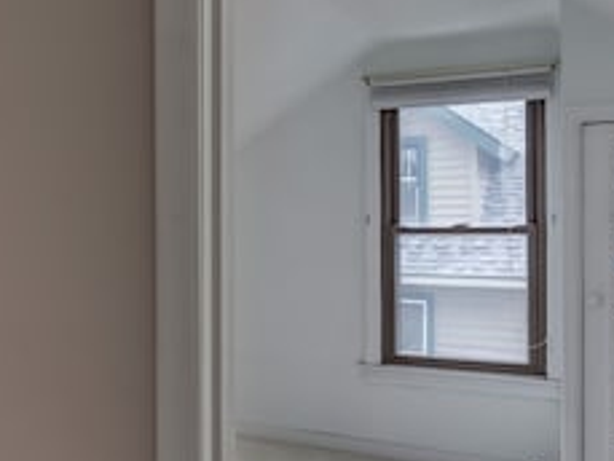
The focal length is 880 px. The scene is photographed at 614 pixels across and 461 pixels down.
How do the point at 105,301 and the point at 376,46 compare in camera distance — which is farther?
the point at 376,46

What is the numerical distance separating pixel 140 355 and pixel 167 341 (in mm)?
56

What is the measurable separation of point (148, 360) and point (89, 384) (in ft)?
0.37

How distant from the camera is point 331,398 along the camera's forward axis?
5.57 metres

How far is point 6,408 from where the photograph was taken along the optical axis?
1332mm

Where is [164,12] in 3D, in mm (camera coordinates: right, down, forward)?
(-197, -304, 1200)

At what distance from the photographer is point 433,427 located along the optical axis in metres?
5.30

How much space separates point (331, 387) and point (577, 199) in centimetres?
200

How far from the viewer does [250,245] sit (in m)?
5.70

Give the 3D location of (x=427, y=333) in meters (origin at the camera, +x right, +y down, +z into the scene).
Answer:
(0.65, 0.59, 5.43)

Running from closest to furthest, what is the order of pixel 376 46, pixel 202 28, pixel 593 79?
pixel 202 28
pixel 593 79
pixel 376 46

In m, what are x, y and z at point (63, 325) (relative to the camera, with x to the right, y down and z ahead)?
(-0.37, 0.15, 1.29)

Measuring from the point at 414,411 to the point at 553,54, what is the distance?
6.85ft

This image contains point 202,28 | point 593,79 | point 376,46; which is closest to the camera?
point 202,28

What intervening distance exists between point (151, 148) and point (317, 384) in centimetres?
451

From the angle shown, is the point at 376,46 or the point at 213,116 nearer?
the point at 213,116

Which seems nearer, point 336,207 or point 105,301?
point 105,301

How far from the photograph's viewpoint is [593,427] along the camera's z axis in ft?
13.8

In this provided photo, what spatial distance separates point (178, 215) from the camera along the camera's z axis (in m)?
1.21

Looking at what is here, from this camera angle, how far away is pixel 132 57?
123 centimetres

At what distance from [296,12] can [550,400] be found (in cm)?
247

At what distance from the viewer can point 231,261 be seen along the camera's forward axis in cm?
126

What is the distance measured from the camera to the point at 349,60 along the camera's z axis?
5.24m
